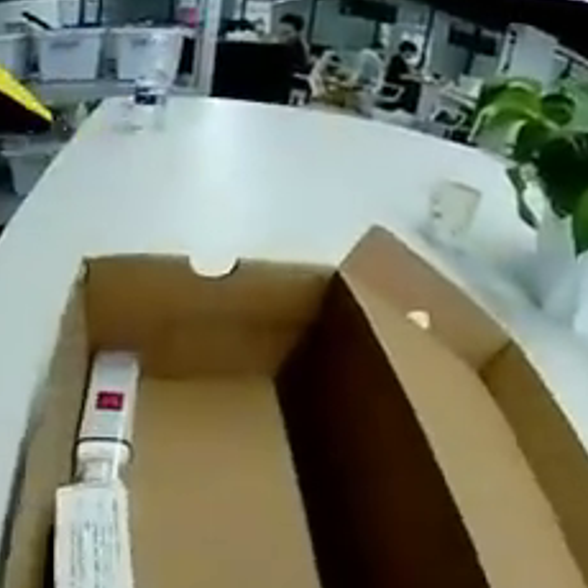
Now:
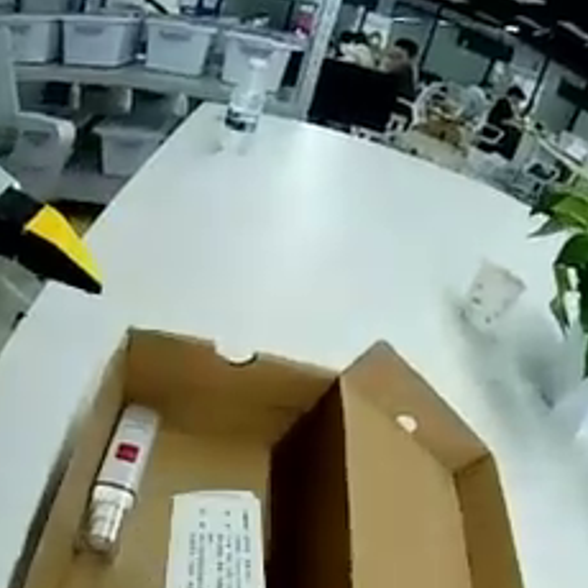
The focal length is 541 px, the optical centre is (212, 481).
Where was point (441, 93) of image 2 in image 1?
[333, 62]
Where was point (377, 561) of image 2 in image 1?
[456, 453]
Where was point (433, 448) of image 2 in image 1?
[453, 345]
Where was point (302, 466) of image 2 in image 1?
[318, 384]
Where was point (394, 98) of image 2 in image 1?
[290, 74]
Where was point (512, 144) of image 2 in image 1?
[413, 98]
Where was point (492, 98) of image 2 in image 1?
[385, 57]
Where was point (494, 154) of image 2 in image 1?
[398, 111]
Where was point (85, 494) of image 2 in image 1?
[68, 457]
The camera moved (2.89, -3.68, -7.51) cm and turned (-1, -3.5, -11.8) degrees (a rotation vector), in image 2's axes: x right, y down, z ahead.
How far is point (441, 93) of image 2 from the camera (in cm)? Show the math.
In image 1: (333, 62)
Lens distortion: too large to triangulate
Estimated depth ≈ 394.6 cm
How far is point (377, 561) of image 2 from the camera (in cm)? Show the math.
In image 1: (456, 453)
Lens distortion: too large to triangulate
Estimated depth ≈ 28.6 cm
